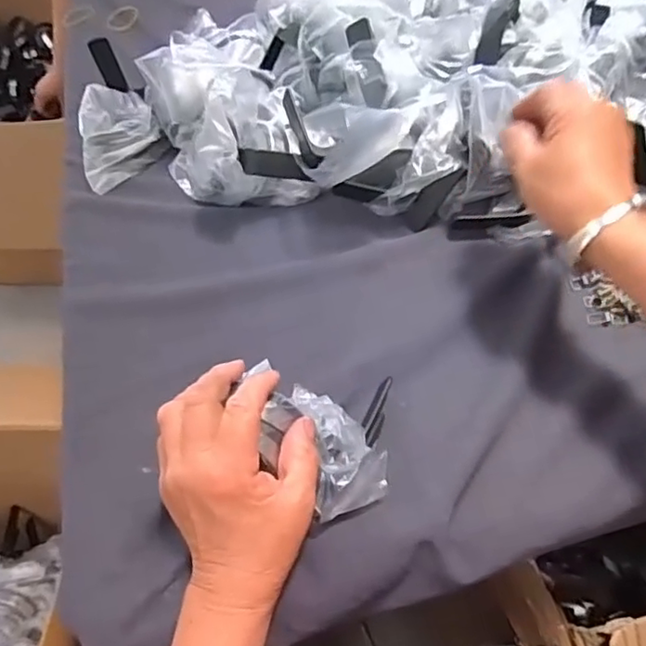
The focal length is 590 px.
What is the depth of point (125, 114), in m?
0.565
